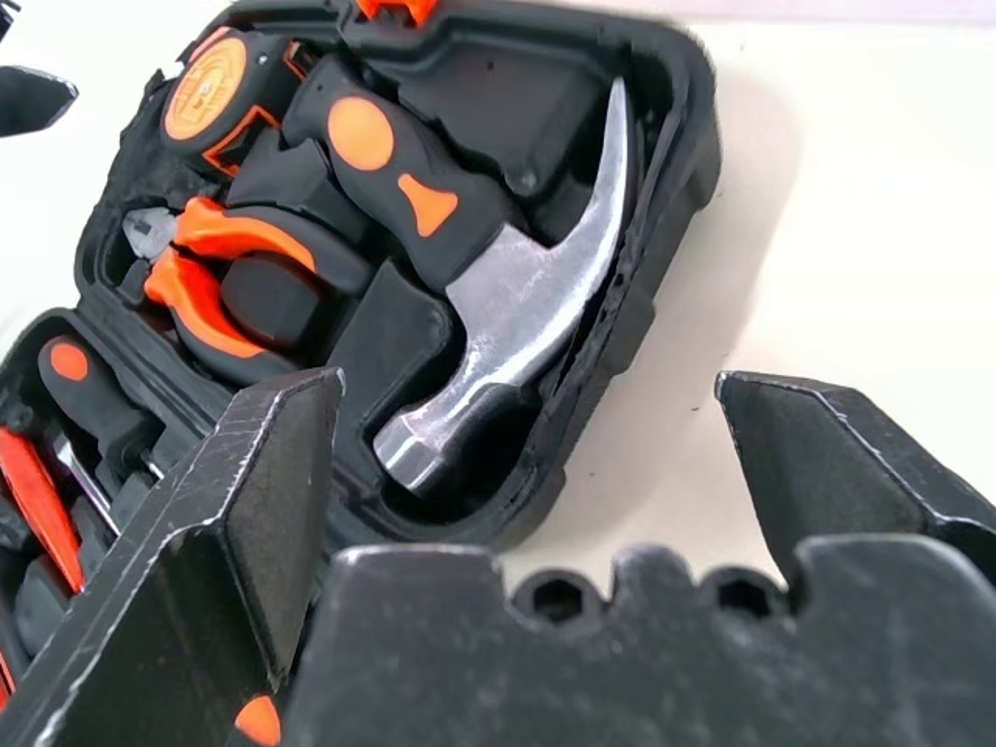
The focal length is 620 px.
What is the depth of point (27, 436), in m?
0.245
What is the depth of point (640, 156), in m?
0.139
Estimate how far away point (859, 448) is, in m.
0.069
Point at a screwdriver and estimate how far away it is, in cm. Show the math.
Position in the image: (81, 382)
Endpoints: (82, 429), (123, 393)
Size in pixels = √((123 - 82)² + (429 - 393)²) = 55 px
True size ≈ 1.9 cm
Depth = focal length · true size / size in pixels = 620 · 1.9 / 55 = 21.4 cm
